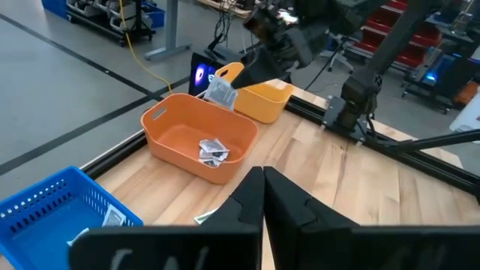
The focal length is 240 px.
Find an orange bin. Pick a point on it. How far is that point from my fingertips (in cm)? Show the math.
Where the fingertips would meet: at (264, 179), depth: about 11.0 cm
Orange bin: at (185, 120), depth: about 55.2 cm
Forward = object depth - fingertip depth = 55.2 - 11.0 = 44.2 cm
Right of the fingertips: about -13.8 cm
Down from the fingertips: about -5.7 cm
Straight-line distance = sqrt(forward^2 + right^2 + down^2) = sqrt(44.2^2 + (-13.8)^2 + (-5.7)^2) = 46.7 cm
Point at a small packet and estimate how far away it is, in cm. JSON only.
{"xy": [114, 220], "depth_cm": 32.7}
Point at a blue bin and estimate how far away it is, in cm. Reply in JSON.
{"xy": [61, 206], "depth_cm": 35.4}
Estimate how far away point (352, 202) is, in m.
0.50
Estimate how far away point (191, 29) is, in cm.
349.0
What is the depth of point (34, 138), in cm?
147.9
